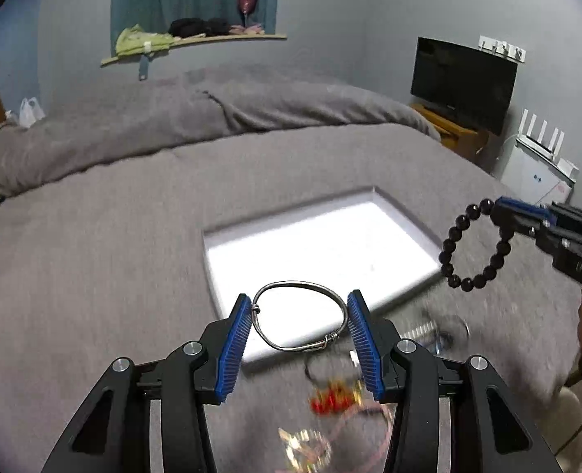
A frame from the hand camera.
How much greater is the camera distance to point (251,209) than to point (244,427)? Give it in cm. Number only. 23.4
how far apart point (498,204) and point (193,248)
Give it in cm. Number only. 36.8
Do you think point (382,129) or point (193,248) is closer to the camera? point (193,248)
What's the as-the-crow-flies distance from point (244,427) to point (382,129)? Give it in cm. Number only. 83.7
